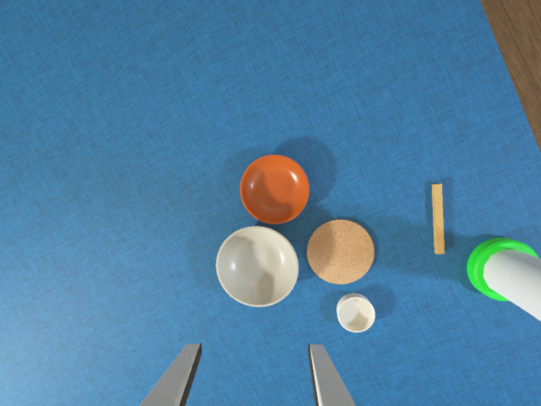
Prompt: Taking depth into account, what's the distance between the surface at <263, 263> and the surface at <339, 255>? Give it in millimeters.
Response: 119 mm

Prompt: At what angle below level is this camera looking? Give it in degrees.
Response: 82 deg

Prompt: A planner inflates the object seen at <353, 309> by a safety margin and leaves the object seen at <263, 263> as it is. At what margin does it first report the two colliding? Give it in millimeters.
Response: 80 mm

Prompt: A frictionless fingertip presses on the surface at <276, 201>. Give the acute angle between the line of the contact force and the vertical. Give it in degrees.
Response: 1 deg

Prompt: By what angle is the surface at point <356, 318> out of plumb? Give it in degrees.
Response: 90 deg

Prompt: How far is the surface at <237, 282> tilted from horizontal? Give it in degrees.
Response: 44 deg

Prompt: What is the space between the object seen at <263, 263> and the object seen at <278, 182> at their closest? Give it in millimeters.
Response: 8 mm

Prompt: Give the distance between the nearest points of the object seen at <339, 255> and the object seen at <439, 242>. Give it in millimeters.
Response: 89 mm

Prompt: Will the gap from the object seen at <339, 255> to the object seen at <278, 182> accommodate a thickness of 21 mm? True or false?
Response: true

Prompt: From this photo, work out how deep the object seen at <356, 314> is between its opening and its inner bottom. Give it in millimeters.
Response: 15 mm

